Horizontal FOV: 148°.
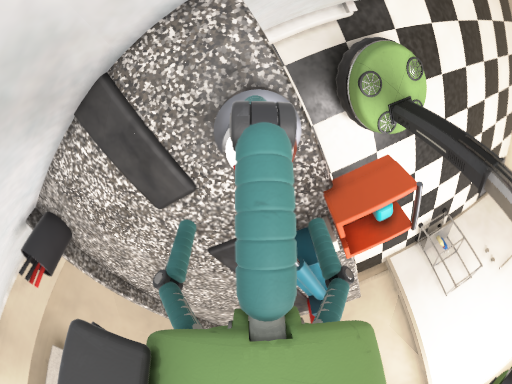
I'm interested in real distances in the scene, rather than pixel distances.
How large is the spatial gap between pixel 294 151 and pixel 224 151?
6.3 centimetres

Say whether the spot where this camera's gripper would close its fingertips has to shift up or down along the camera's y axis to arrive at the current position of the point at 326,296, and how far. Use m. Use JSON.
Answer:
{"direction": "down", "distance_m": 0.058}

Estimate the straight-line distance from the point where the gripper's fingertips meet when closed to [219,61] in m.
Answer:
0.150

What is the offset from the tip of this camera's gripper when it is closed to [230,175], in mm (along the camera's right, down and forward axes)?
(-33, -24, 135)

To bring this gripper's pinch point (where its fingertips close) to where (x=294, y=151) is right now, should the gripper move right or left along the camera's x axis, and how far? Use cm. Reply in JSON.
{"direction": "right", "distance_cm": 3.7}

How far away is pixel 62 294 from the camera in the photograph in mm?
1001

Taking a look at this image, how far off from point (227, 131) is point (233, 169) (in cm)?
3.8

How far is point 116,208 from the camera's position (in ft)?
0.976

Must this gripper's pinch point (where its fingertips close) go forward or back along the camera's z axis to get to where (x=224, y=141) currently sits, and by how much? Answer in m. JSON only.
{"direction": "forward", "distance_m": 0.036}

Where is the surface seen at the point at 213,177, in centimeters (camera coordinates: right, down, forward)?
(-5.8, -2.0, 26.7)

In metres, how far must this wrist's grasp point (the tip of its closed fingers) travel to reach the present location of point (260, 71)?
0.141

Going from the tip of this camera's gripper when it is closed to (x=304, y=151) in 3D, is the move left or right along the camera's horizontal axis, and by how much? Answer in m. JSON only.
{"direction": "right", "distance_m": 0.065}

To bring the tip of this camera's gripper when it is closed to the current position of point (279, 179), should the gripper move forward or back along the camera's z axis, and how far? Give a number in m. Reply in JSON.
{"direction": "back", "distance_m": 0.090}

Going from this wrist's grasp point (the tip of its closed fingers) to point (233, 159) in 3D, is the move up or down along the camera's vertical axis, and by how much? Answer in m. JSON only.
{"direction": "up", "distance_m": 0.031}

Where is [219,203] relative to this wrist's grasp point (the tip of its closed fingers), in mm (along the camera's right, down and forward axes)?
(-54, 16, 166)

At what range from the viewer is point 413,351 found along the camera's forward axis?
1264 mm

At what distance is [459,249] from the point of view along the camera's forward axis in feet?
5.097

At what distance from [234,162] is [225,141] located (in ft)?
0.071

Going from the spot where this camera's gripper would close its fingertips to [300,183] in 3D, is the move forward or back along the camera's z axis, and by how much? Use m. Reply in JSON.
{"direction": "forward", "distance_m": 0.148}

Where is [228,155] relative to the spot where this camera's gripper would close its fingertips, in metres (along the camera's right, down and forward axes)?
(-0.023, -0.034, 0.042)
